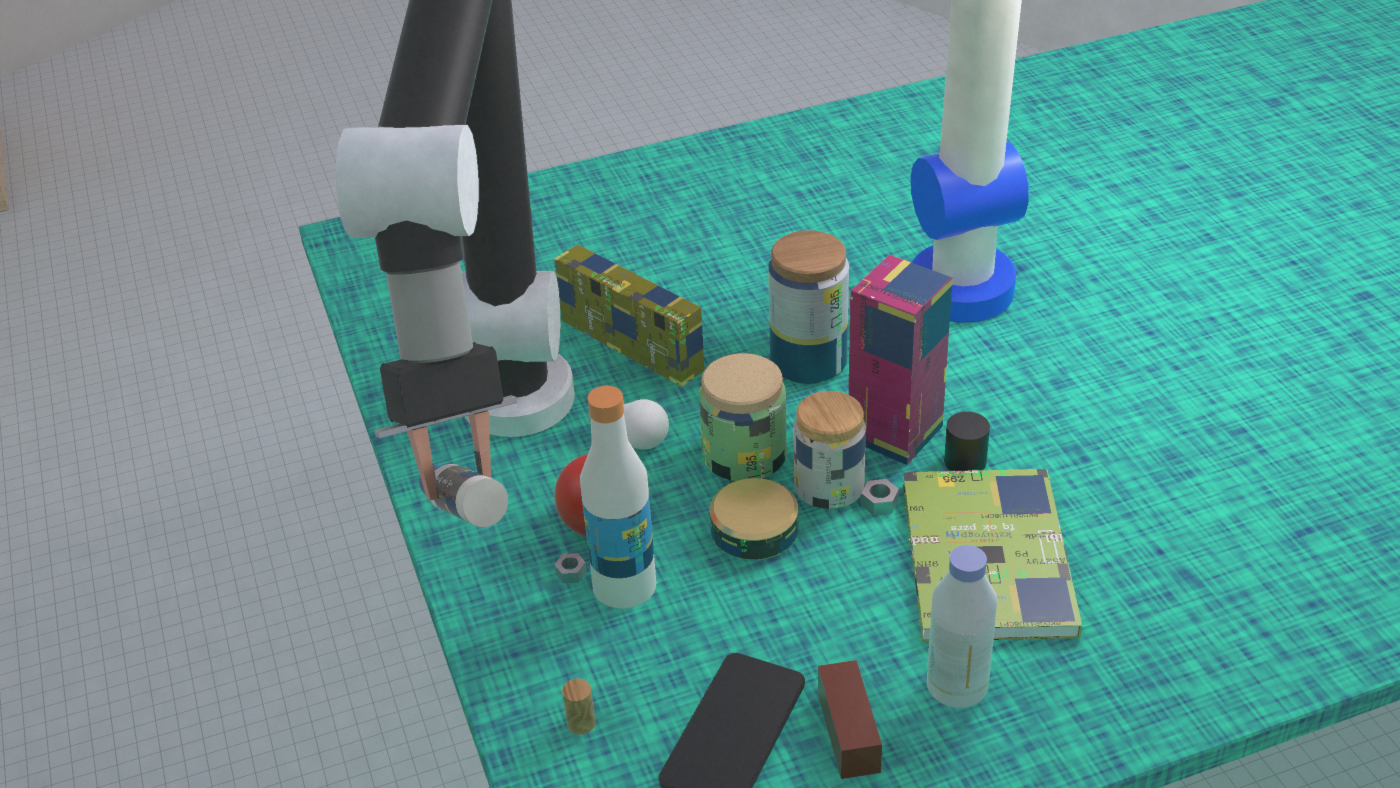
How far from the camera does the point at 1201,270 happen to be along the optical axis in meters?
1.908

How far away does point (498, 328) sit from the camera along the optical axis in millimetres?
1662

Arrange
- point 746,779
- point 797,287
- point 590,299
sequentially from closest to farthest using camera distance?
point 746,779 < point 797,287 < point 590,299

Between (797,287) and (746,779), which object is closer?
(746,779)

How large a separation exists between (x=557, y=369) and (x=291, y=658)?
1.100 m

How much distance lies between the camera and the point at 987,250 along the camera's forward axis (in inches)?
71.81

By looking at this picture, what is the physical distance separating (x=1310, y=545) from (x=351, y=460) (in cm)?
186.8

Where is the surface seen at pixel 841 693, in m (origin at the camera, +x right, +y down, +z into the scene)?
(0.120, 0.253, 1.406)

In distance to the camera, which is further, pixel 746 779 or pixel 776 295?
pixel 776 295

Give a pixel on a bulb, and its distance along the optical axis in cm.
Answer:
(644, 423), 167.7 cm

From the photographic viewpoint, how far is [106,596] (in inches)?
108.64

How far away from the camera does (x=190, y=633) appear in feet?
8.817

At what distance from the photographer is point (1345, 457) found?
5.439 feet

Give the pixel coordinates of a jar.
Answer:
[829, 450]

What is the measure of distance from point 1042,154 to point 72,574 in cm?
175.4

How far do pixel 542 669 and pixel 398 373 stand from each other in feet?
0.996

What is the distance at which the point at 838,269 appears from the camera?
5.574 ft

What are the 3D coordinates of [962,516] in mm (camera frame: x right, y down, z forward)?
(252, 117, 1592)

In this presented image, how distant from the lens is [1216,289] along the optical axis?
6.166 feet
